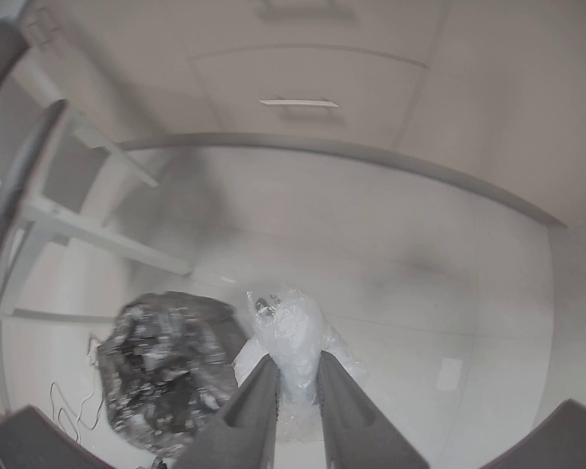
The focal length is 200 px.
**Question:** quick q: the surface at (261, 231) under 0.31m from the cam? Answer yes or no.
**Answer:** No

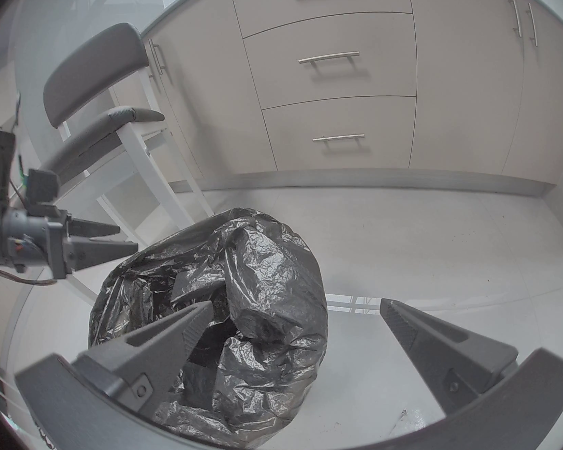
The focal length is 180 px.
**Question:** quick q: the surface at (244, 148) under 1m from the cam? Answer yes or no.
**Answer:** Yes

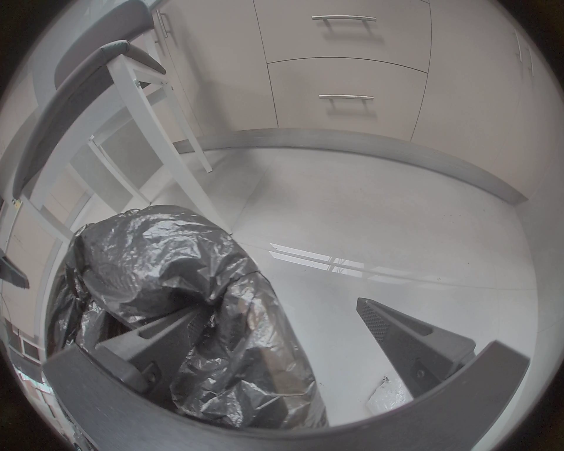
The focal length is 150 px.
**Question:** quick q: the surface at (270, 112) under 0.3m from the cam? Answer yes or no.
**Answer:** No

